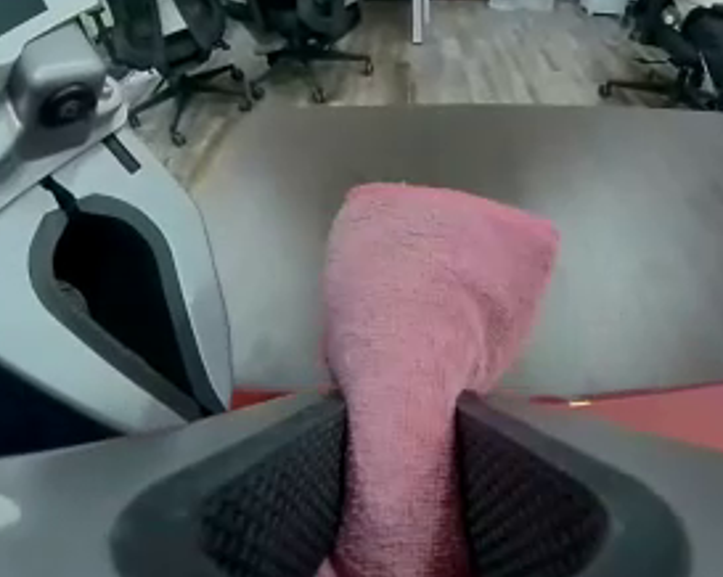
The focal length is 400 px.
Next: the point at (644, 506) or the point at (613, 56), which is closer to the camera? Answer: the point at (644, 506)
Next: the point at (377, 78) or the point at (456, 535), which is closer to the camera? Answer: the point at (456, 535)
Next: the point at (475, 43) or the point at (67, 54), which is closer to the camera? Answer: the point at (67, 54)
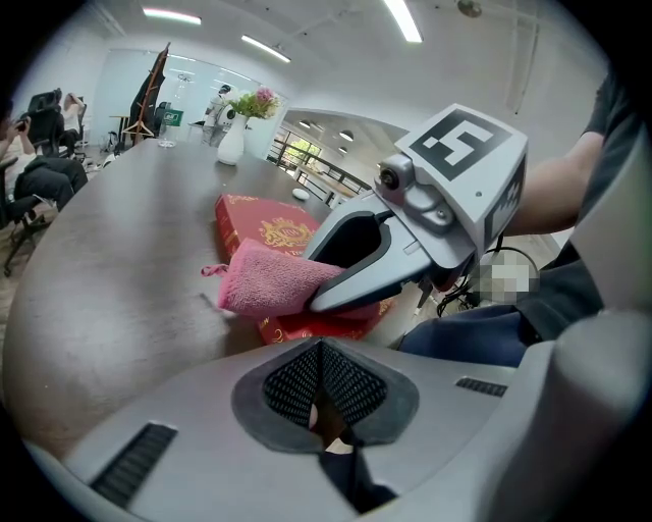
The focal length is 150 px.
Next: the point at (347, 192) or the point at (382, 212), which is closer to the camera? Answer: the point at (382, 212)
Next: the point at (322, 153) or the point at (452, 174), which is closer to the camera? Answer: the point at (452, 174)
